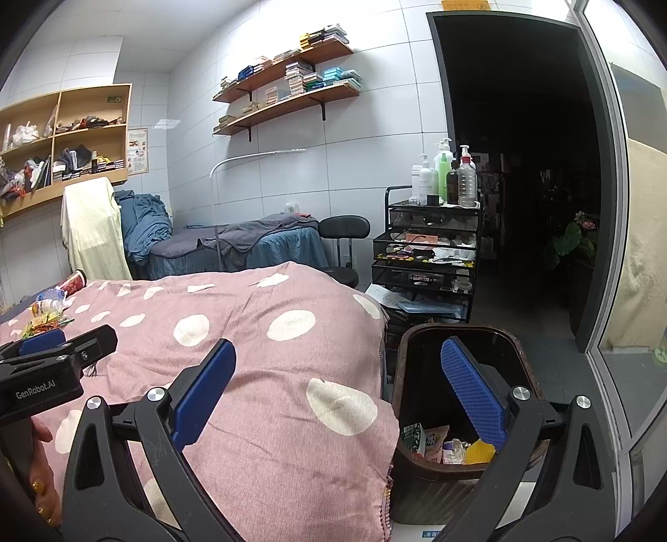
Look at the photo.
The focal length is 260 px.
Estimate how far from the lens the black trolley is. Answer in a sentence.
It's 722 mm away.
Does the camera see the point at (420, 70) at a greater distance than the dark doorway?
No.
